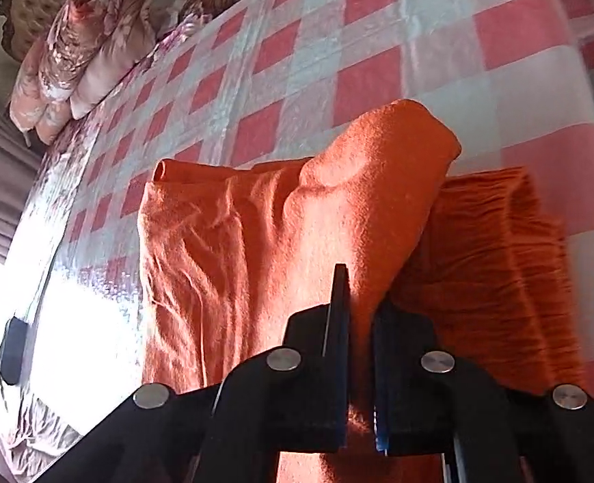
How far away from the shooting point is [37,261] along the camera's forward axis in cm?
137.9

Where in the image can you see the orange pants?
[248, 247]

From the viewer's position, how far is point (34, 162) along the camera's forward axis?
2.81m

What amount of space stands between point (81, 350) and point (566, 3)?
71.8cm

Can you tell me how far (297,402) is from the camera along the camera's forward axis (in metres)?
0.07

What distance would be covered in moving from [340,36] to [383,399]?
1.064 ft

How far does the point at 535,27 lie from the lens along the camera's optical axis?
19.7cm

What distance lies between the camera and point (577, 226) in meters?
0.16

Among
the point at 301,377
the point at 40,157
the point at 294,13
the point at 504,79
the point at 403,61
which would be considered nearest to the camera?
the point at 301,377

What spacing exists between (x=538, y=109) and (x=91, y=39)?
1492 mm

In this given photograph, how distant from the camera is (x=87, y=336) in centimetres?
47.2

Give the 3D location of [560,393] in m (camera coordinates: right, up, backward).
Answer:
(0.045, -0.029, -0.062)

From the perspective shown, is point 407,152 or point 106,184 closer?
point 407,152

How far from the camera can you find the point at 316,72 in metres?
0.33

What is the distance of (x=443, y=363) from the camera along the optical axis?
7.6 cm

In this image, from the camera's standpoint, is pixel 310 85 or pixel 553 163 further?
pixel 310 85

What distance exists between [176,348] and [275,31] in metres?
0.33

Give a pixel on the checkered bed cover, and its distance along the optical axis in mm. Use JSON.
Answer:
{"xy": [398, 9], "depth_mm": 287}

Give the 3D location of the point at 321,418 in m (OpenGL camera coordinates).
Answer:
(0.003, -0.031, -0.069)
